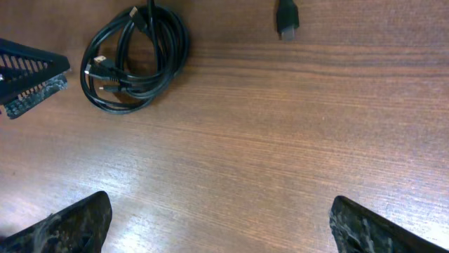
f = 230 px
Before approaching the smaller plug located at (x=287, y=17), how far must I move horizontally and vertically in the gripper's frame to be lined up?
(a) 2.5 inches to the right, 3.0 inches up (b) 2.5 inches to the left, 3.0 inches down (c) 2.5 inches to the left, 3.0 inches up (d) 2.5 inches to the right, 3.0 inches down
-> a
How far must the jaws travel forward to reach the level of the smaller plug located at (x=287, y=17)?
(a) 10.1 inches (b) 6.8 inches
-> b
